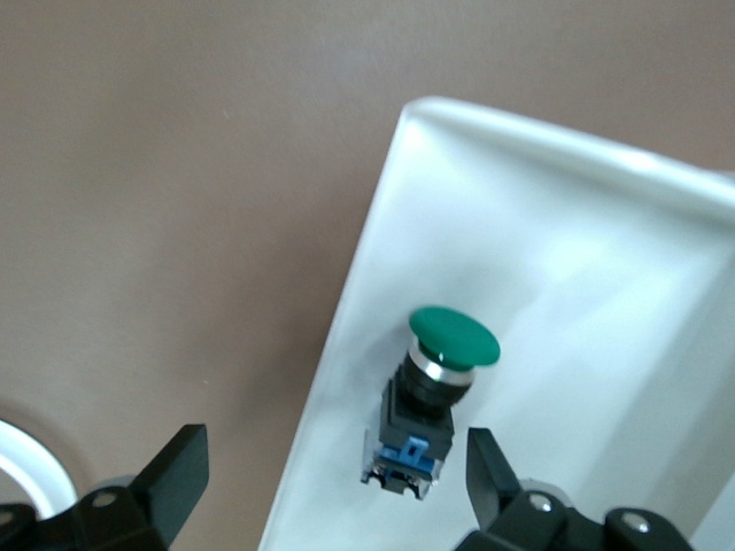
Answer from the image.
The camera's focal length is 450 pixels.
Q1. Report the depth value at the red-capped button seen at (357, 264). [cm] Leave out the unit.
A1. No red-capped button in this image

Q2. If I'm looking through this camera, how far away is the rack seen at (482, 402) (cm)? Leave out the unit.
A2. Not in frame

